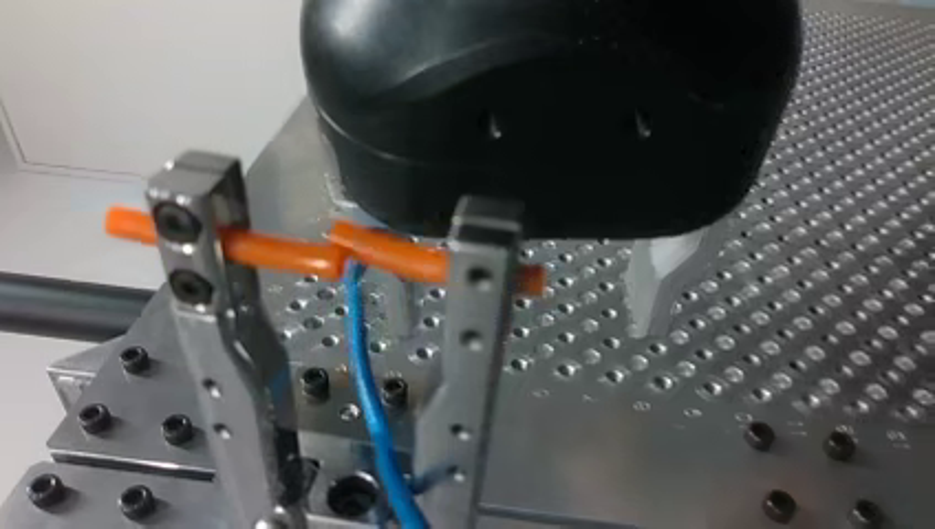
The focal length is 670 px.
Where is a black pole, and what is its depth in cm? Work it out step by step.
Position in the image: (49, 307)
Edge pixels: (70, 337), (77, 282)
Size in pixels = sqrt((77 - 70)**2 + (337 - 282)**2) = 55 px
Physical size ~ 2.7 cm
Distance = focal length * physical size / size in pixels = 670 * 2.7 / 55 = 32.9 cm
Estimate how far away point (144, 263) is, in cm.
143.0
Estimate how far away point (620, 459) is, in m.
0.25
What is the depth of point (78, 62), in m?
1.46
